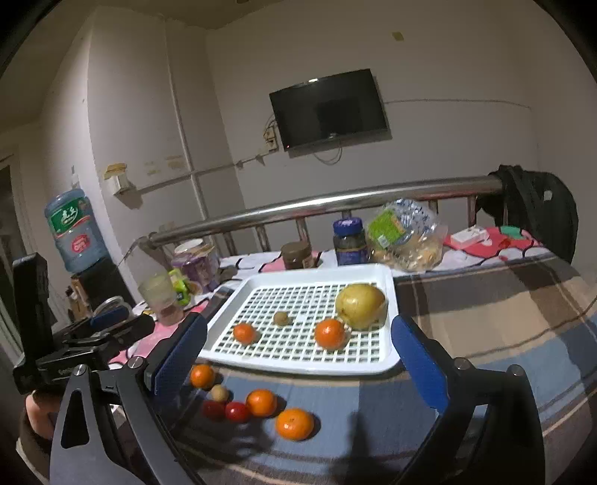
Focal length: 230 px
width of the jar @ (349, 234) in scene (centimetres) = 6.6
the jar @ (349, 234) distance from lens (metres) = 0.452
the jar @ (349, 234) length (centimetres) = 9.6
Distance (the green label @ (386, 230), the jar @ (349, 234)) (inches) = 3.3
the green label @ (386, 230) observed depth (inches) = 17.9
